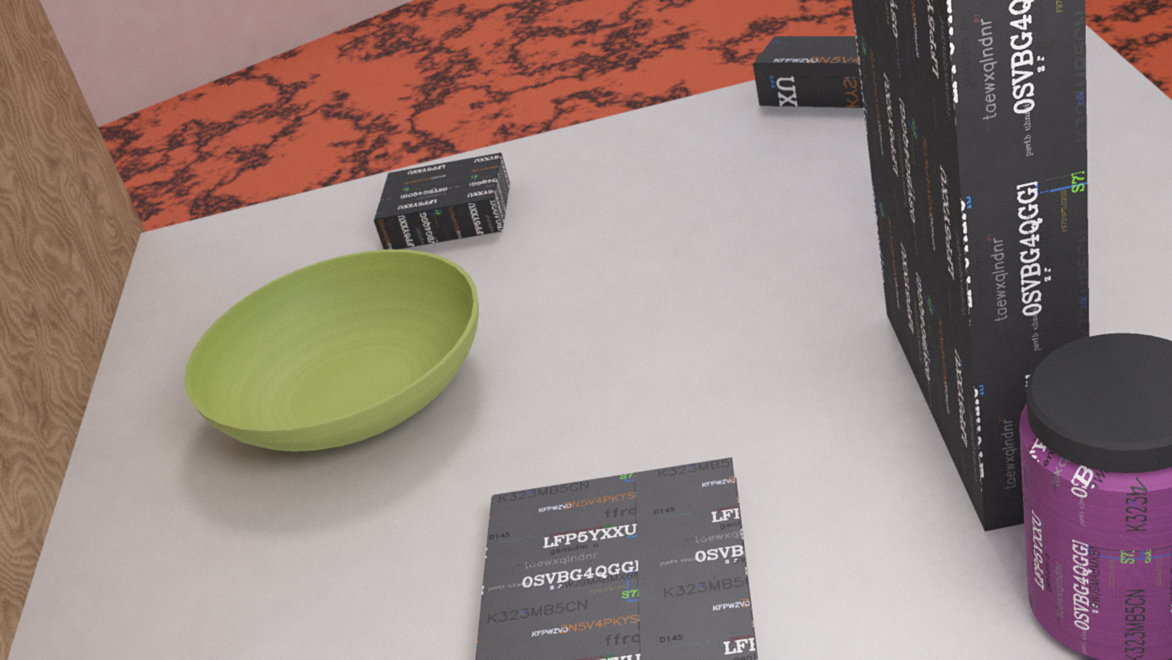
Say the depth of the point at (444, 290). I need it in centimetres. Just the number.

88.5

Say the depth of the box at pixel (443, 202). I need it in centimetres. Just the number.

98.7

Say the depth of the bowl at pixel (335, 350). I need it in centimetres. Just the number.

90.1

